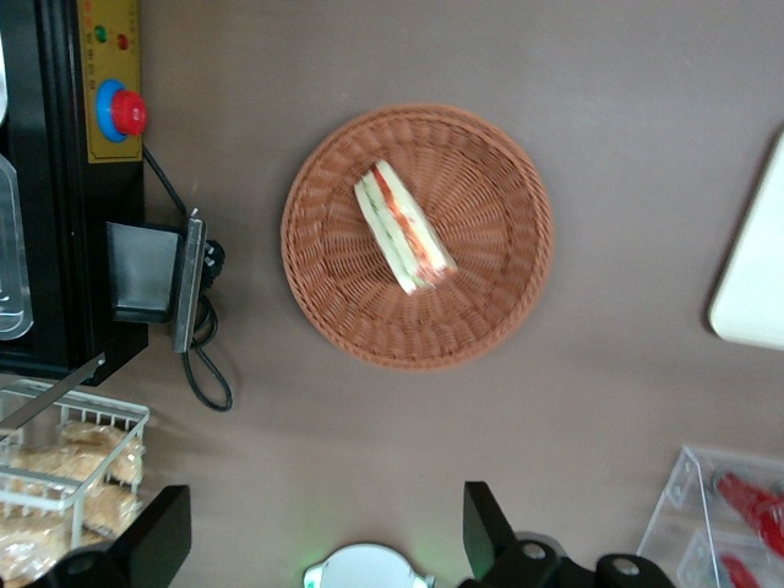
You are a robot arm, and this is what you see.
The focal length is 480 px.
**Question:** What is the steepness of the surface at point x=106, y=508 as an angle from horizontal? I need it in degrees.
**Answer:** 33°

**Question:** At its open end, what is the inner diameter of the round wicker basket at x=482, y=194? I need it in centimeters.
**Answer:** 27.7 cm

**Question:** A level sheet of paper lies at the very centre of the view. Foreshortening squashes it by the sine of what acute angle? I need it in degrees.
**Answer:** 73°

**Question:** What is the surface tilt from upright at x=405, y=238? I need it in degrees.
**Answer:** 50°

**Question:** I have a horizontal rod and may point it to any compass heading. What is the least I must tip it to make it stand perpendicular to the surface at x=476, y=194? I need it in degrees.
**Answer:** 83°

